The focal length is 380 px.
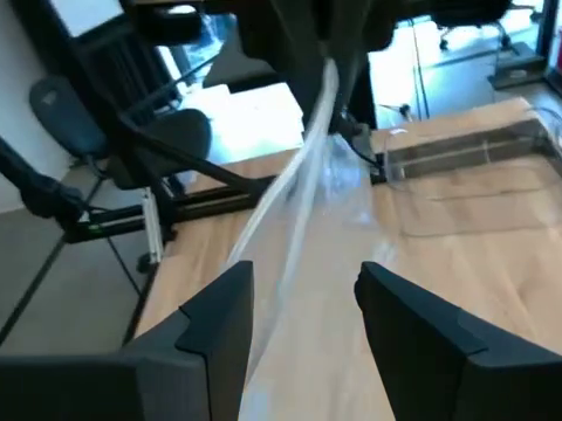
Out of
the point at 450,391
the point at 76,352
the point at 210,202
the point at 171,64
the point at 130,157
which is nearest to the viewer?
the point at 450,391

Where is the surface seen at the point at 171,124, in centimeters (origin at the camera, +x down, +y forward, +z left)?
(-37.5, 164.4, 47.7)

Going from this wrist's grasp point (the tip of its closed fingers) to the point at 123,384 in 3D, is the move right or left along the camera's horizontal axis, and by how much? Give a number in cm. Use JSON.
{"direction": "left", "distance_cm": 2.3}

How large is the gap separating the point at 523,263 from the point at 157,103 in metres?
2.975

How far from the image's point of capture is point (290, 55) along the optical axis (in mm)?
143

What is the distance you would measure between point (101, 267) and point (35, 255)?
0.620m

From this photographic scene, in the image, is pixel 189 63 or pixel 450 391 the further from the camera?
pixel 189 63

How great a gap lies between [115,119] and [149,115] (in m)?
2.460

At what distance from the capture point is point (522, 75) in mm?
2234

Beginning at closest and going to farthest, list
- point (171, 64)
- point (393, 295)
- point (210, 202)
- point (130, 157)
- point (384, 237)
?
point (393, 295), point (384, 237), point (130, 157), point (210, 202), point (171, 64)

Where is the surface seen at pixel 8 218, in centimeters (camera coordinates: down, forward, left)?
(5.8, 283.3, 208.0)

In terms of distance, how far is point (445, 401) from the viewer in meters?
0.063

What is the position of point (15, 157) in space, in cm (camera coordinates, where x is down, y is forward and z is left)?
(-10.0, 69.7, 49.8)

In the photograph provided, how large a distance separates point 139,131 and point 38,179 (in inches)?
10.43

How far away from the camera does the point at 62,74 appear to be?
599mm

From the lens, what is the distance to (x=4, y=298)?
2.099m

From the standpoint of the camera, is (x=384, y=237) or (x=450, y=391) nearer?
(x=450, y=391)

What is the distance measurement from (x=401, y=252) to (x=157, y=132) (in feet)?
4.331

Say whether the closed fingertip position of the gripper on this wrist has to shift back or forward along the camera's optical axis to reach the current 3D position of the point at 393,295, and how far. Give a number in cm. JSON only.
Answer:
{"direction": "back", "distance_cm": 2.8}

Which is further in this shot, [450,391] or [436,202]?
[436,202]

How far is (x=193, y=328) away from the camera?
0.219 ft

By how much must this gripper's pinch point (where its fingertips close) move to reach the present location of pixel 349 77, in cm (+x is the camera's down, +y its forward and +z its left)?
(-6.8, 3.0, -1.6)

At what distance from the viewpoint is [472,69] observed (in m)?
2.487

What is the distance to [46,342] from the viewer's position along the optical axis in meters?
1.742

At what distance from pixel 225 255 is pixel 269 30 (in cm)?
57.6

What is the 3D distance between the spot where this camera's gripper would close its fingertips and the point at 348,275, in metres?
0.504

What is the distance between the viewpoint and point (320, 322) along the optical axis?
0.550m
